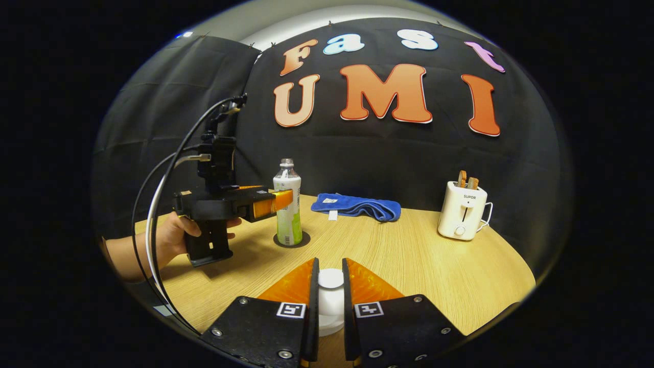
* **the spot at pixel (423, 194) rearward offset from the spot at pixel (285, 249):** 20.2 centimetres.
* **the spot at pixel (462, 207) camera distance:** 29.1 centimetres.
* **which farther the spot at pixel (326, 188) vs the spot at pixel (380, 269):** The spot at pixel (326, 188).
* **measured depth of the spot at pixel (438, 215):** 48.8 centimetres.
